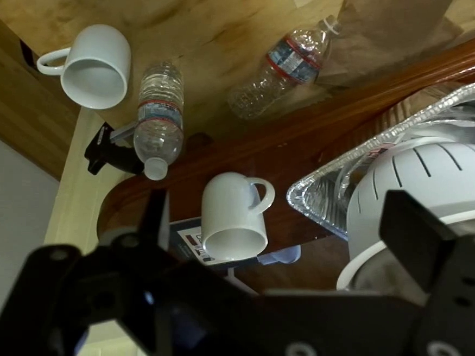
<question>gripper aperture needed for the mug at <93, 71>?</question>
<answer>About 10.3 centimeters</answer>
